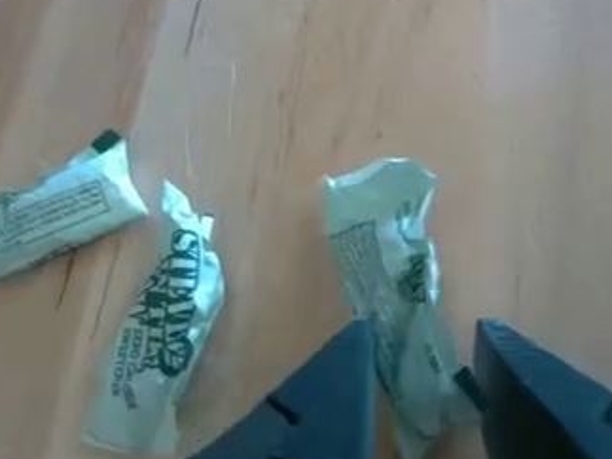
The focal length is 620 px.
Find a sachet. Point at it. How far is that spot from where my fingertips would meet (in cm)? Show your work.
Where the fingertips would meet: at (439, 354), depth ≈ 10.9 cm
Sachet: at (417, 367), depth ≈ 9.9 cm
Ahead = object depth - fingertip depth = 9.9 - 10.9 = -1.0 cm
Right of the fingertips ≈ -0.4 cm
Down from the fingertips ≈ 0.0 cm
Distance = √(ahead² + right² + down²) = √((-1.0)² + (-0.4)² + 0.0²) = 1.1 cm
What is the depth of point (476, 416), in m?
0.102
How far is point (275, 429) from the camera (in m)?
0.067
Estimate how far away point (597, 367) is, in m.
0.104
